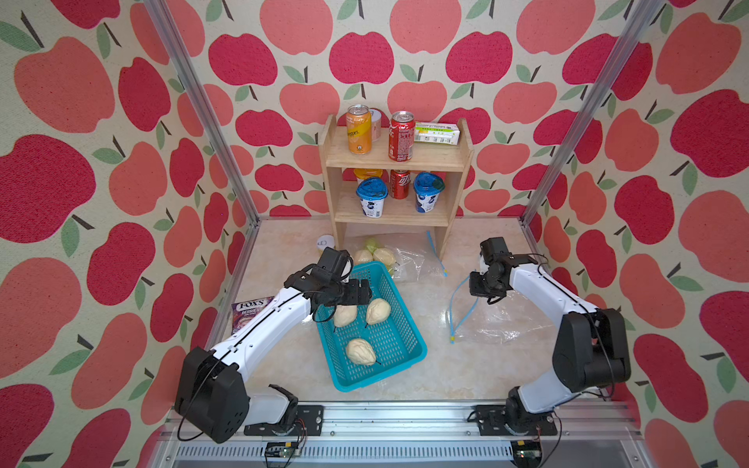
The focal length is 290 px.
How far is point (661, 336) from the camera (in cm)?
67.2
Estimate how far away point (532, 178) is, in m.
1.110
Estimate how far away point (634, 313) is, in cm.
74.5
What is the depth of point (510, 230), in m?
1.208
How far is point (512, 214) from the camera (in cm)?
125.0
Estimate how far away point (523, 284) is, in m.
0.611
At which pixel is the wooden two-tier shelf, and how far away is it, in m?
(401, 213), 0.955 m
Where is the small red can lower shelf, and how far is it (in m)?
(399, 180), 0.921 m
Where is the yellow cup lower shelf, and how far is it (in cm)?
(361, 174), 93.2 cm
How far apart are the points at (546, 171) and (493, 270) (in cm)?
63.3
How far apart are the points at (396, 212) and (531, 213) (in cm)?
65.9
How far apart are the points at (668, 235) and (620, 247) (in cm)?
13.0
